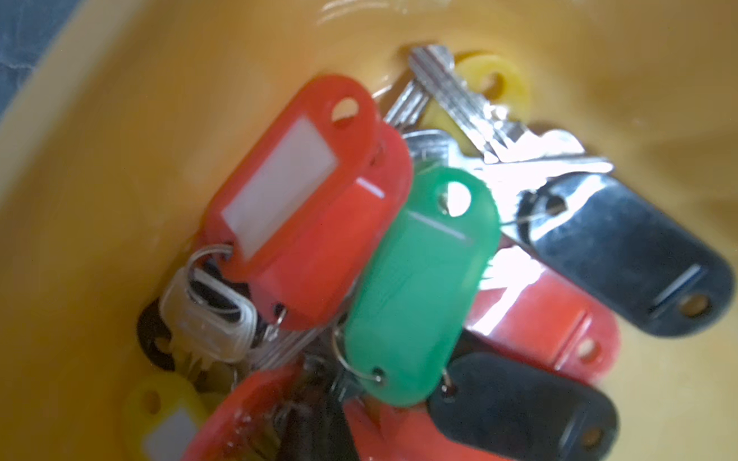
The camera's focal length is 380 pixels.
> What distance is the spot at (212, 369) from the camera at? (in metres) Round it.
0.10 metres
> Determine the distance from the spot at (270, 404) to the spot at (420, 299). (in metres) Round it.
0.05 metres
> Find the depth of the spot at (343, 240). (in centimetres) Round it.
8 centimetres
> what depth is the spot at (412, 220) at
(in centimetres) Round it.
8 centimetres
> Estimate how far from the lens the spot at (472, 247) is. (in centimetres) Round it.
8 centimetres
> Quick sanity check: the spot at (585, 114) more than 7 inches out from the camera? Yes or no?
no
